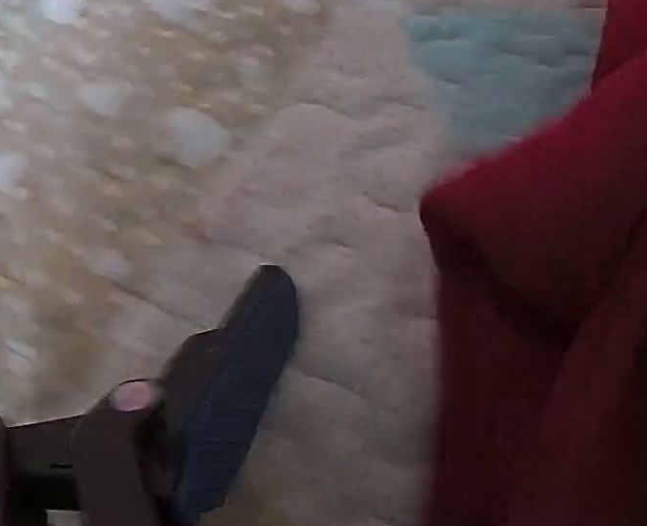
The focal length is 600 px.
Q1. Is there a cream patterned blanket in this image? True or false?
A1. True.

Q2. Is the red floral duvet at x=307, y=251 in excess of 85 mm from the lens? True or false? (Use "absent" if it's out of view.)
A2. absent

